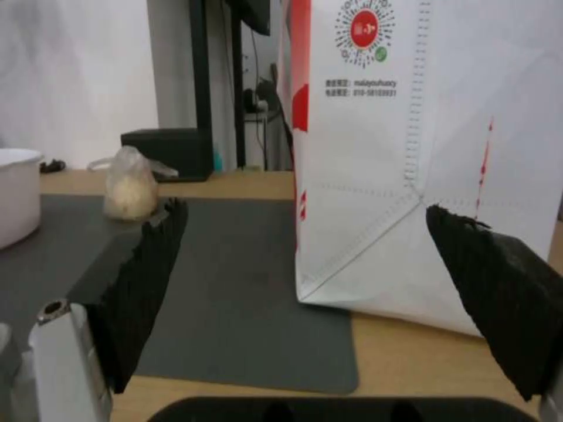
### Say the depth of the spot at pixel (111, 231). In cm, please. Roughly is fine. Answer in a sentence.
The spot at pixel (111, 231) sits 46 centimetres from the camera.

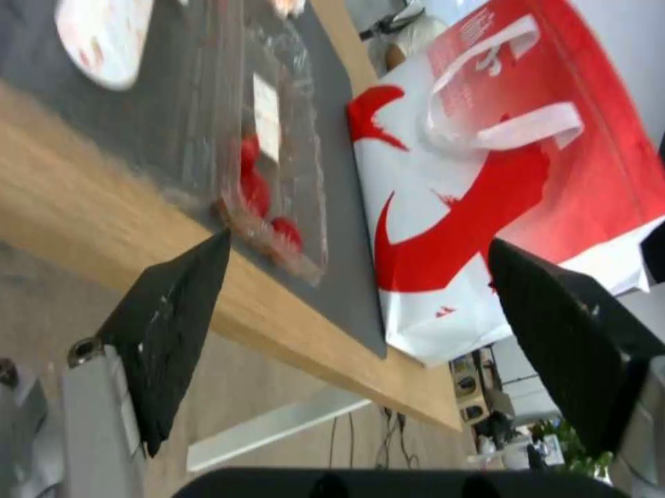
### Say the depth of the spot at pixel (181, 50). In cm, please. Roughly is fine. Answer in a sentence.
The spot at pixel (181, 50) sits 21 centimetres from the camera.

